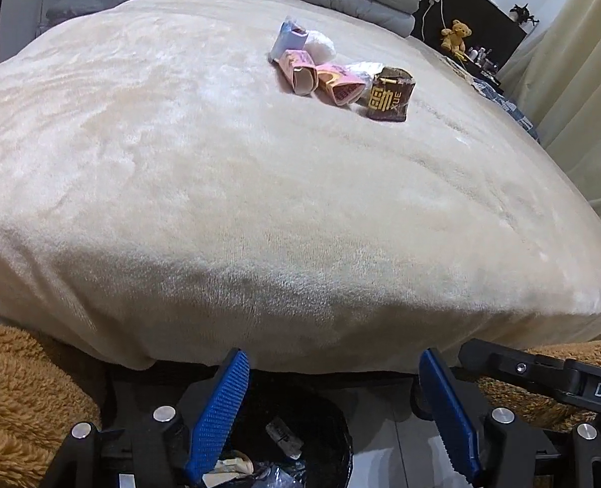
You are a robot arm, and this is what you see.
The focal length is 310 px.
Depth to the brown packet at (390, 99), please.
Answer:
29.6 cm.
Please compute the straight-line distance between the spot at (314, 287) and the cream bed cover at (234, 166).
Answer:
8.9 cm.
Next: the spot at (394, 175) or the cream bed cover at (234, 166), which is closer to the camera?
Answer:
The cream bed cover at (234, 166).
